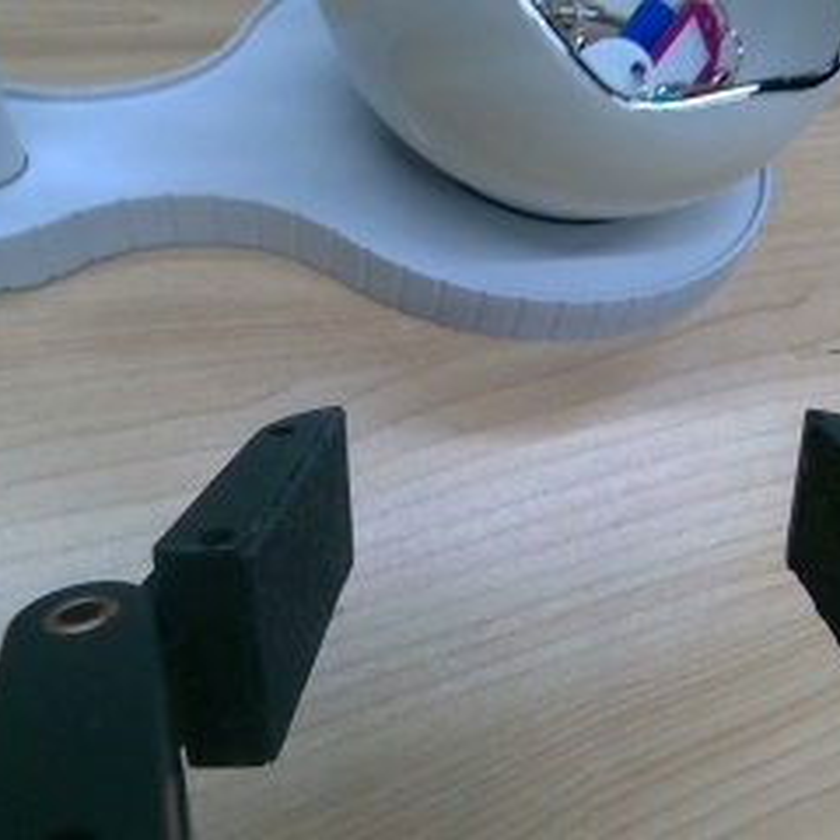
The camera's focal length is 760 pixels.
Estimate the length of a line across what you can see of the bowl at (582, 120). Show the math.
True span ≈ 10.0 cm
Opposite edges: (376, 110), (817, 110)
Span in pixels = 817 − 376 = 441 px
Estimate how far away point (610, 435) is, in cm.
18.9
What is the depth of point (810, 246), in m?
0.247
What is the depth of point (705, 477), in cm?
18.8
